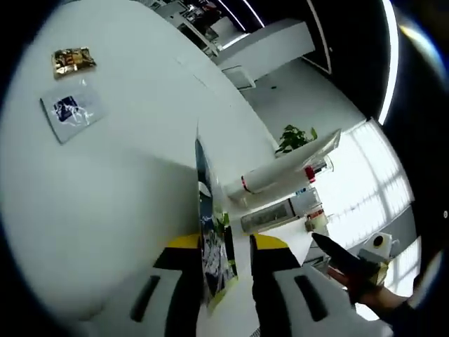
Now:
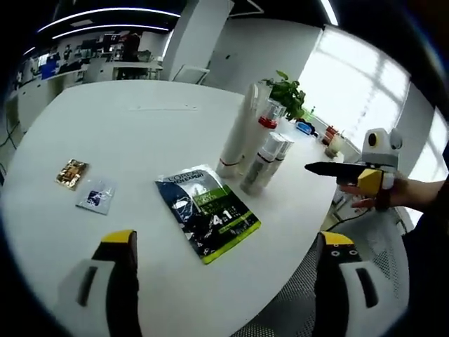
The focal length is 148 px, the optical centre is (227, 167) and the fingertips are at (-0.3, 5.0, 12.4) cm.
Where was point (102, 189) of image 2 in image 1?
[84, 104]
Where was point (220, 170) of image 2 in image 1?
[233, 189]
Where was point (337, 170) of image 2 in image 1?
[335, 253]
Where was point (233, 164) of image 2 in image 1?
[250, 192]
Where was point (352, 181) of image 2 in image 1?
[340, 268]
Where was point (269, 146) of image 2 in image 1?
[303, 199]
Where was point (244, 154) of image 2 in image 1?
[266, 188]
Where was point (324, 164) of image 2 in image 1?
[330, 242]
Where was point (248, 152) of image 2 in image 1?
[271, 190]
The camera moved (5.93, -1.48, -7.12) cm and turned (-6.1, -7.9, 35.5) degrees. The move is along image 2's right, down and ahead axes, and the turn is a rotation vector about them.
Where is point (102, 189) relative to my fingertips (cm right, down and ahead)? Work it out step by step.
Match in image 1: (84, 104)
Lens distortion: too large to triangulate
Depth ≈ 16.9 cm
Right of the camera ≈ -19.7 cm
Down from the camera ≈ 3.3 cm
From the fingertips = (right, down, depth) − fingertips = (-19.7, 3.3, 16.9) − (-0.3, 5.0, 12.4) = (-19.4, -1.7, 4.5) cm
If I closed now, would that point be between the fingertips? no
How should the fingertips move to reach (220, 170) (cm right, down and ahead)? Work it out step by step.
Match in image 1: (233, 189)
Lens distortion: small
Corrected for the turn = (233, 189) rotated by (6.1, 7.9, -35.5) degrees = (259, 160)
Shift in x = 259 − 220 = 39 px
Pixels from centre = 259 − 227 = 32 px
Depth = (focal length × move right − pixels from centre × move ahead) / shift = (148 × 5.93 − 32 × (-7.12)) / 39 = (877.64 − (-227.84)) / 39 = 1105.48 / 39 = 28.3 cm
Right of the camera = (x − centre x) × depth / focal length = (220 − 227) × 28.3 / 148 = -1.3 cm
Down from the camera = (y − centre y) × depth / focal length = (170 − 167) × 28.3 / 148 = 0.6 cm
From the fingertips = (right, down, depth) − fingertips = (-1.3, 0.6, 28.3) − (-0.3, 5.0, 12.4) = (-1.0, -4.4, 15.9) cm
If I closed now, would that point be between the fingertips? no
